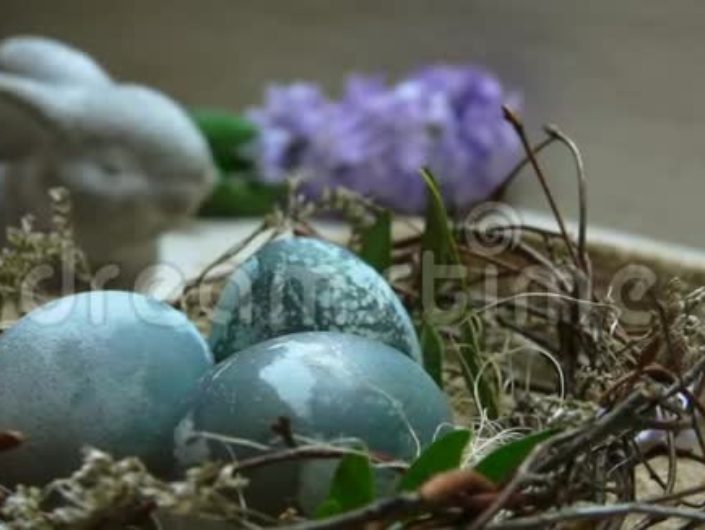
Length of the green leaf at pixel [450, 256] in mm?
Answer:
57 mm
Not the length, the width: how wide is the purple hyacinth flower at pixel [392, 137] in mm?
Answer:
55 mm
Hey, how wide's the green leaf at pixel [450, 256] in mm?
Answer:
10 mm
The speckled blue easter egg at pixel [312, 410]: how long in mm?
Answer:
50 mm
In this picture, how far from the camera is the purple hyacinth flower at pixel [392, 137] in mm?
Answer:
724 mm
